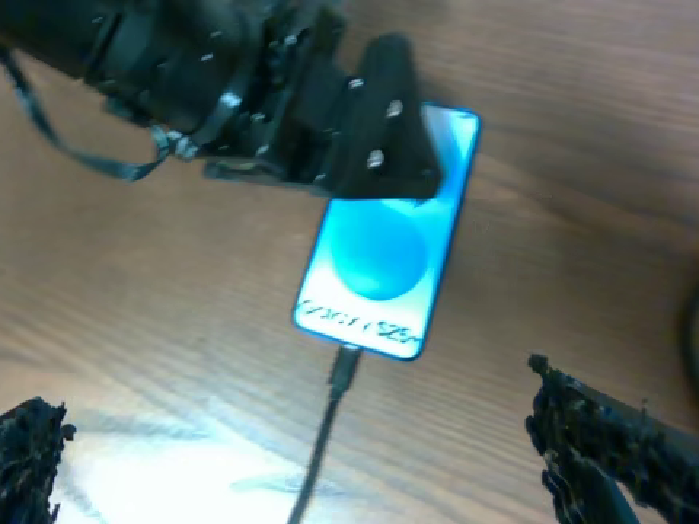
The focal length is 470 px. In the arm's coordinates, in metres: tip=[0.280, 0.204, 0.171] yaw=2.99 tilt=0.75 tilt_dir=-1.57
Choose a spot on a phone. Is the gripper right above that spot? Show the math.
Phone: pixel (374, 274)
Spot straight below the gripper: (325, 420)
Offset right in the image ≈ 0.030 m
Offset up in the image ≈ 0.079 m
Image right, in the arm's axes = (cos(yaw), sin(yaw)) = (cos(2.99), sin(2.99)) = (-0.989, 0.151)
Image up, in the arm's axes = (-sin(yaw), cos(yaw)) = (-0.151, -0.989)
Move = offset right * image right + offset up * image up = 0.030 * (-0.989, 0.151) + 0.079 * (-0.151, -0.989) = (-0.042, -0.074) m
New position = tip + move = (0.280, 0.204) + (-0.042, -0.074) = (0.238, 0.130) m
Length of the move = sqrt((-0.042)^2 + (-0.074)^2) = 0.085 m
Lined up (within 0.02 m)? 0.085 >= 0.02, so no
